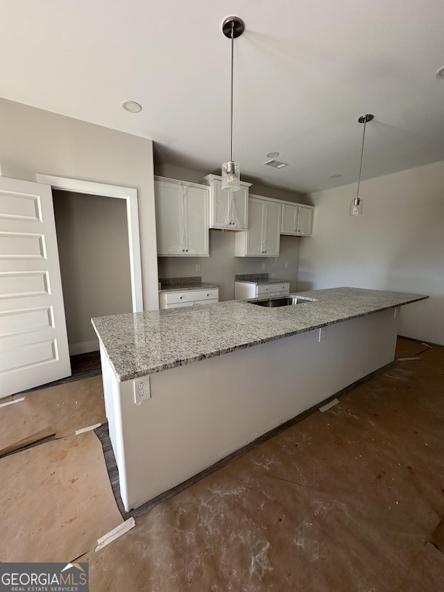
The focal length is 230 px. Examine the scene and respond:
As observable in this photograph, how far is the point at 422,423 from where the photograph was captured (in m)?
1.99

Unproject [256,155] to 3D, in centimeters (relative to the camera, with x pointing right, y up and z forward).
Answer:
(48, 195, 322)

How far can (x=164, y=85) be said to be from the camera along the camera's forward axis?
191 cm

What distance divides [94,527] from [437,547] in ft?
5.59

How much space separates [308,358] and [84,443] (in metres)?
1.87

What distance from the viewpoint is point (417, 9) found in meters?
1.31

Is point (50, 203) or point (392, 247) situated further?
point (392, 247)

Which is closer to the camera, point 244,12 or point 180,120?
point 244,12

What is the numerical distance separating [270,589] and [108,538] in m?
0.78

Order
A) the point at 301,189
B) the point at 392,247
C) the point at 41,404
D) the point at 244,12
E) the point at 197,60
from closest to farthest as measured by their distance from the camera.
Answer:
the point at 244,12 < the point at 197,60 < the point at 41,404 < the point at 392,247 < the point at 301,189

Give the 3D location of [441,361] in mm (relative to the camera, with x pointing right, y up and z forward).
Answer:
(2923, -877, 3104)

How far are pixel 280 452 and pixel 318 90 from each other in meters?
2.90

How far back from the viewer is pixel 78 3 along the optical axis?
4.23ft

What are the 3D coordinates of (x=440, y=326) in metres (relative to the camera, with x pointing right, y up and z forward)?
(3.43, -0.48, 3.67)

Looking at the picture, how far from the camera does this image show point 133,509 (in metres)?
1.28

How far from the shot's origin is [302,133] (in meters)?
2.65

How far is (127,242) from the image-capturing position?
142 inches

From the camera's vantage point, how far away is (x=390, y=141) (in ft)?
9.15

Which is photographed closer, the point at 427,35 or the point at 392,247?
the point at 427,35

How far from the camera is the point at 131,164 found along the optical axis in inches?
106

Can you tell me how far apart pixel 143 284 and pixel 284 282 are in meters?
2.76

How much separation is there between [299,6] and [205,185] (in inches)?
94.1

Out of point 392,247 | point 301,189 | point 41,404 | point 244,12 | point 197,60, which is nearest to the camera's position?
point 244,12
